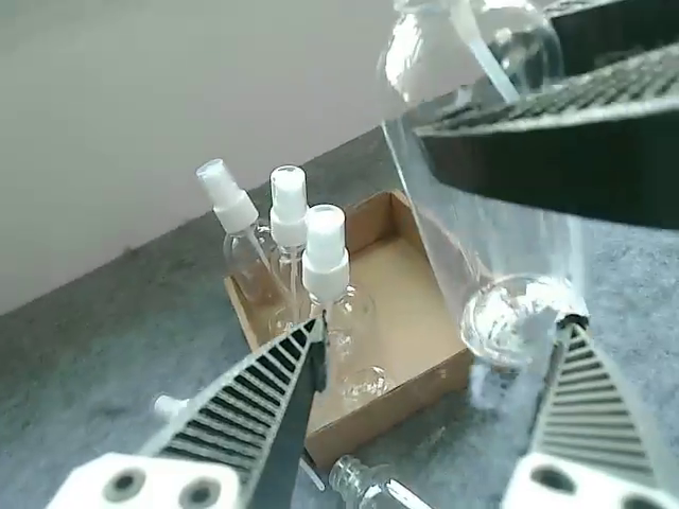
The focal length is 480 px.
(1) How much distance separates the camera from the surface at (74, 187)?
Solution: Around 43.6 cm.
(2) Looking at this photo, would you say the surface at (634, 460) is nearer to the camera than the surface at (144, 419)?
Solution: Yes.
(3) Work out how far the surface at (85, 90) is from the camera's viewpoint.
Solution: Around 40.2 cm.
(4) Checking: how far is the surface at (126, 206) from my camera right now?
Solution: Around 46.8 cm.
